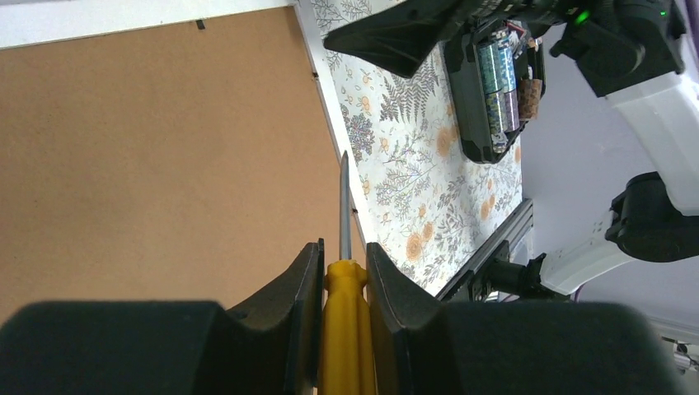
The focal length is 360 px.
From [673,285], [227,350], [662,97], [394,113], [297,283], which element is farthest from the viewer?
[673,285]

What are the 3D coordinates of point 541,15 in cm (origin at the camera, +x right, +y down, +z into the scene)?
(15.5, -15.2, 28.5)

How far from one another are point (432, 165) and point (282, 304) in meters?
0.479

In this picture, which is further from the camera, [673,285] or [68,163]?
[673,285]

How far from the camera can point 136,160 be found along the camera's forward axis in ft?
0.716

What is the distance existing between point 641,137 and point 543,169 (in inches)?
23.62

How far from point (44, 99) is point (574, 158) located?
37.63 inches

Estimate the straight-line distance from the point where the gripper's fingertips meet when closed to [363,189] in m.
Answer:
0.270

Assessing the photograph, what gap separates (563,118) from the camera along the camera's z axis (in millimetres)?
816

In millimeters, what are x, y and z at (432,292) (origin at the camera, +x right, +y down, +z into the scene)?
(130, 147, 568)

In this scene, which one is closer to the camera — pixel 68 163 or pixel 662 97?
pixel 68 163

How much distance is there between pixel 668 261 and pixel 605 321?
515 millimetres

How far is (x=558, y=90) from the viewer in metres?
0.799

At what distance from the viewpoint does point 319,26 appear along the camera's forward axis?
347 mm

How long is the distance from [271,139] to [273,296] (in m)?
0.225

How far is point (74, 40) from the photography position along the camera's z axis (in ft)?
0.627

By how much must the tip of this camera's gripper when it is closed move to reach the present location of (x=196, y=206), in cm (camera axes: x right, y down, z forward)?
(-10.7, -1.5, 10.0)

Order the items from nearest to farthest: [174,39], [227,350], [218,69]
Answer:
[227,350] < [174,39] < [218,69]

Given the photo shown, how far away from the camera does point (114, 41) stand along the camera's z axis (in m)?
0.205

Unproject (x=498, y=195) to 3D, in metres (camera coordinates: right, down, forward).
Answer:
(0.313, -0.013, 0.753)

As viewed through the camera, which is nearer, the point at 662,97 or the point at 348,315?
the point at 348,315

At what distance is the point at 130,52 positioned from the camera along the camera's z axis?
21.1cm

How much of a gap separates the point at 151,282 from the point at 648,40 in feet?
1.302

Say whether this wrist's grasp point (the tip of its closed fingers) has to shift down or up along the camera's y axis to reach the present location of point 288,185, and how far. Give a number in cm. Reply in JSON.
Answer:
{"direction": "up", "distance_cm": 3.2}

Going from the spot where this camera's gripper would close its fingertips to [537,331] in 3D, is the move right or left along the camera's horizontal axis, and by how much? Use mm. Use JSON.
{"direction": "right", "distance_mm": 19}

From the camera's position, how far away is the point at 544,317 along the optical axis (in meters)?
0.033

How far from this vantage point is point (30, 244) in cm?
18.5
